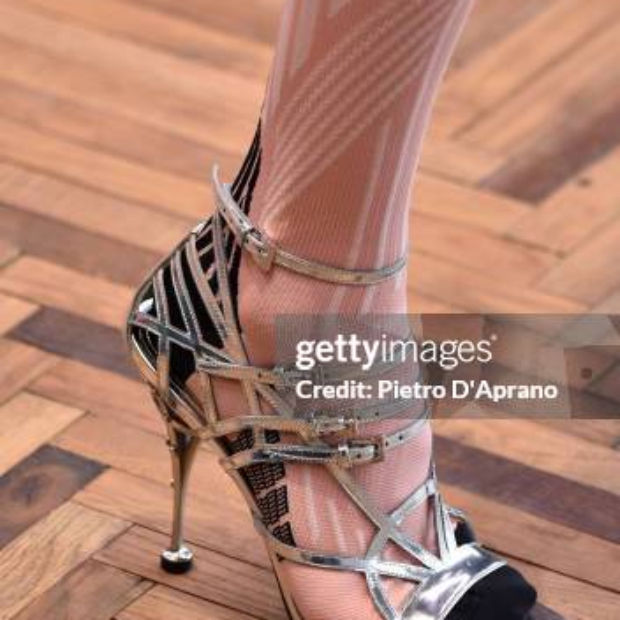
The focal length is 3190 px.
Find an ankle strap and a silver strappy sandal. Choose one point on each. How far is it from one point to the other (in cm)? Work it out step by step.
Ankle strap: at (286, 258), depth ~ 131.4 cm
Silver strappy sandal: at (303, 439), depth ~ 133.4 cm
Gap across the image ~ 7.7 cm
Depth gap = 133.4 - 131.4 = 2.0 cm
Distance = sqrt(gap across the image**2 + depth gap**2) = sqrt(7.7**2 + 2.0**2) = 8.0 cm
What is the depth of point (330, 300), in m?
1.320
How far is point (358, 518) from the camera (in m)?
1.346
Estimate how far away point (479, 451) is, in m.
1.504
